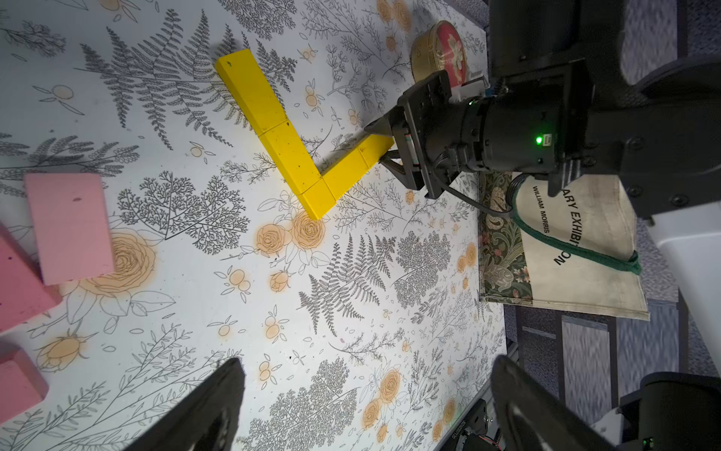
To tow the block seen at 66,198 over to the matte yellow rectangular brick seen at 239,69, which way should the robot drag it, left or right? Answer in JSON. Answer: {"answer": "right"}
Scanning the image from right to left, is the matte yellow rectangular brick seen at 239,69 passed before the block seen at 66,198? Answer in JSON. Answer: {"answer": "yes"}
